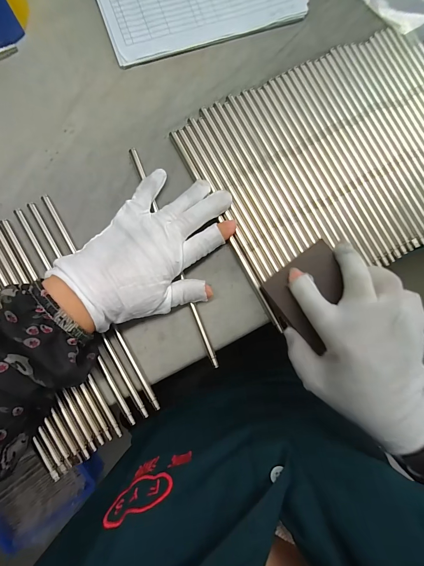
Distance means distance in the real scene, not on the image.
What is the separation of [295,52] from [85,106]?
23.2 cm

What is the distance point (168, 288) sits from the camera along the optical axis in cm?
24.5

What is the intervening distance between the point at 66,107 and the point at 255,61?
20.4cm

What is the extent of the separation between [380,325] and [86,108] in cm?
33.4

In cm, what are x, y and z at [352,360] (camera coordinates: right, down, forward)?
(9.7, 5.4, 19.6)

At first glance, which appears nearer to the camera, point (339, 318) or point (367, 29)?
point (339, 318)

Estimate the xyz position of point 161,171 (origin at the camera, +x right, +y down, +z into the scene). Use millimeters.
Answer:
(-49, -108, 275)

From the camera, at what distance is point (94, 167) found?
0.929ft

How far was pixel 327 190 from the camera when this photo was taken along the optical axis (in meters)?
0.29

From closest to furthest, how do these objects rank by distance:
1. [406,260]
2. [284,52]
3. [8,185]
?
[8,185]
[284,52]
[406,260]

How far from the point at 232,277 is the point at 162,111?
0.618ft

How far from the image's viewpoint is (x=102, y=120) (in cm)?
28.9

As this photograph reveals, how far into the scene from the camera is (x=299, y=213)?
286 mm

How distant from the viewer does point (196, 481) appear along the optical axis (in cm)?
17.8

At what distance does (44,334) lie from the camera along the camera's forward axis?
186 mm

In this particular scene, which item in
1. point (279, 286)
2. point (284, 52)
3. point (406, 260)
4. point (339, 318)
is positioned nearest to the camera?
point (339, 318)

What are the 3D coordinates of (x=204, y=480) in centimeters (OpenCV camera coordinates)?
(-0.5, 12.4, 17.8)

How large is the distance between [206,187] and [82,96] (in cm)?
16.2

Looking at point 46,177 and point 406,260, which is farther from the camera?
point 406,260

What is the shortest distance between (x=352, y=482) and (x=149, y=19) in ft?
1.46

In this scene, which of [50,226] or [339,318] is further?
[50,226]

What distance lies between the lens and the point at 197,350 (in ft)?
0.88

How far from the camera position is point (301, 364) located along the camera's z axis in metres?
0.23
